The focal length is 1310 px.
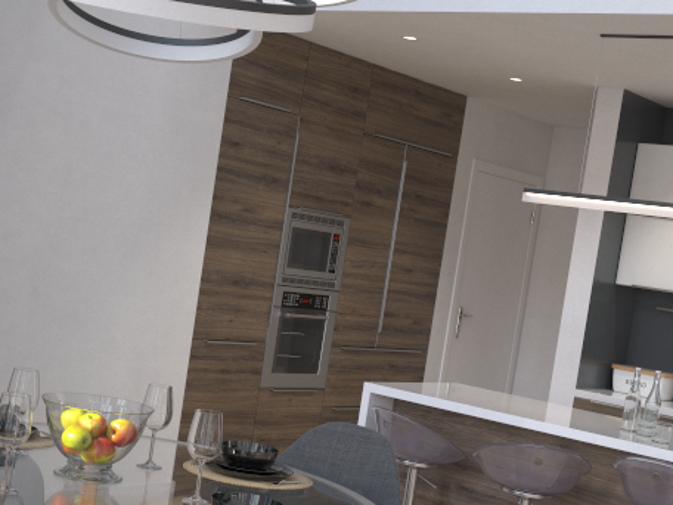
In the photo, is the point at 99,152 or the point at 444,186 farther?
the point at 444,186

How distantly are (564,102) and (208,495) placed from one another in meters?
5.38

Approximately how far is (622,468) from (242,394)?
266 cm

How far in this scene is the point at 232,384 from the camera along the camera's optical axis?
6.95m

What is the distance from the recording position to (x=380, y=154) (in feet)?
25.5

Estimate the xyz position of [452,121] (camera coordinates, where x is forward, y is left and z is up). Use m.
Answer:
(8.35, -0.73, 0.82)

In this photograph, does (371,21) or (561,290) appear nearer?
(371,21)

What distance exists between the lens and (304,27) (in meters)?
3.11

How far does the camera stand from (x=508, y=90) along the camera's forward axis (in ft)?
26.0

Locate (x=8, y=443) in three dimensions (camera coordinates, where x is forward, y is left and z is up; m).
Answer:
(2.87, 0.73, -0.42)

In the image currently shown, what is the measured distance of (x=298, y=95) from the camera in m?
7.11

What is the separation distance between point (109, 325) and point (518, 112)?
380 cm

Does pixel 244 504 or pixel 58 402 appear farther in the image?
pixel 58 402

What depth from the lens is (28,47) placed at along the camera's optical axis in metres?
5.63

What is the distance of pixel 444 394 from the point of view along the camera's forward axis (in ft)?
19.0

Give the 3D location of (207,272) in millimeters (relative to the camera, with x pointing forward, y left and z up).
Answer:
(6694, 662, -103)

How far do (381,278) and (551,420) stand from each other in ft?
8.73

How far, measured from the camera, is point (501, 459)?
511 cm

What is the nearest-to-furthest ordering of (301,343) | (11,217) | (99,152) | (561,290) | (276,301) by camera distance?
(11,217)
(99,152)
(276,301)
(561,290)
(301,343)

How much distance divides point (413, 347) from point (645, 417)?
10.2ft

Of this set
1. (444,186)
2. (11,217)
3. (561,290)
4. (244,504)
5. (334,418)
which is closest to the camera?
(244,504)

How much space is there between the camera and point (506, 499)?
557 centimetres

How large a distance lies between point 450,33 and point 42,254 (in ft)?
7.11
